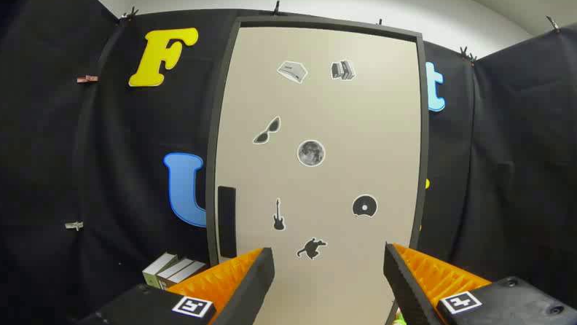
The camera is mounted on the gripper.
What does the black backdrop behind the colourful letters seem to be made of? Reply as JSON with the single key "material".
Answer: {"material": "fabric"}
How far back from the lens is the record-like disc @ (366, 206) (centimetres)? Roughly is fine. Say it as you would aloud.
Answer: Thirty-eight centimetres.
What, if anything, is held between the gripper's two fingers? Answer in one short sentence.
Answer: The gripper isn't holding anything.
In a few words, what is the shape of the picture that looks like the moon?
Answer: Round, like a circle
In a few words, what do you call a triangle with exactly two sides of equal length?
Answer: An isosceles triangle
